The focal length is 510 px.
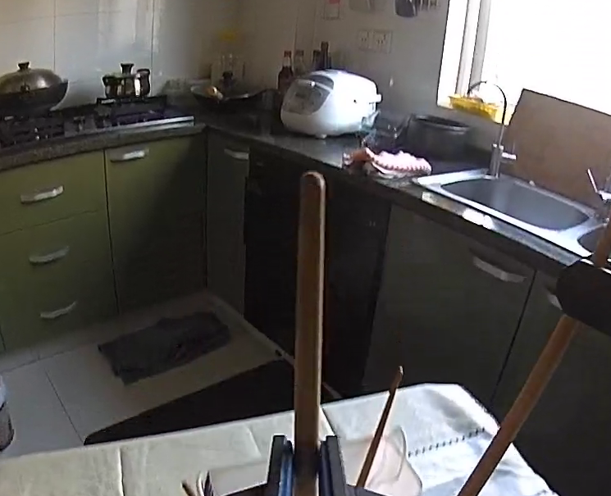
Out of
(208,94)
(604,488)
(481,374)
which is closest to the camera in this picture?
(604,488)

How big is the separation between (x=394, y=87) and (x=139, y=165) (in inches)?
37.86

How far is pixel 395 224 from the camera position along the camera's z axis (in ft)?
3.984

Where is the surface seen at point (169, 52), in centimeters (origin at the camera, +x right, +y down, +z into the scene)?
(-60.9, -90.9, 213.8)

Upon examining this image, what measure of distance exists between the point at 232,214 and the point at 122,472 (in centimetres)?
138.2

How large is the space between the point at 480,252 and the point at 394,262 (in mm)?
260

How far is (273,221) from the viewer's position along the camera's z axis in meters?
1.602

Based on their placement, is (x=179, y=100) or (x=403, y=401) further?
(x=179, y=100)

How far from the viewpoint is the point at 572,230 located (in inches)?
41.82

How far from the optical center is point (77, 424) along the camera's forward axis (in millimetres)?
1421

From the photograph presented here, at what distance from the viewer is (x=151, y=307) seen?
76.99 inches

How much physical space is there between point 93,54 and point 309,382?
2.186m

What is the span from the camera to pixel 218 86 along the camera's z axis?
2.006 metres

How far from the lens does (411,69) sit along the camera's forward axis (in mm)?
1739

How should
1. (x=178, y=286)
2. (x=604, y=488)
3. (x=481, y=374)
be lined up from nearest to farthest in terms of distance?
(x=604, y=488), (x=481, y=374), (x=178, y=286)

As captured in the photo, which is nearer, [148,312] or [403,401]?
[403,401]

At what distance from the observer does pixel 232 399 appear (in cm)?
158.8

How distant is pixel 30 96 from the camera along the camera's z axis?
1.483m

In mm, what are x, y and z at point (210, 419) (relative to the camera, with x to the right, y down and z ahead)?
(-300, 530, 1495)

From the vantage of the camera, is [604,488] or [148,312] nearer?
[604,488]

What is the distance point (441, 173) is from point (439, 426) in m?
0.954

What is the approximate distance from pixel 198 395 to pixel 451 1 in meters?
1.596

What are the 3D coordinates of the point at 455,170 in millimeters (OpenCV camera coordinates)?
(434, -233, 1422)
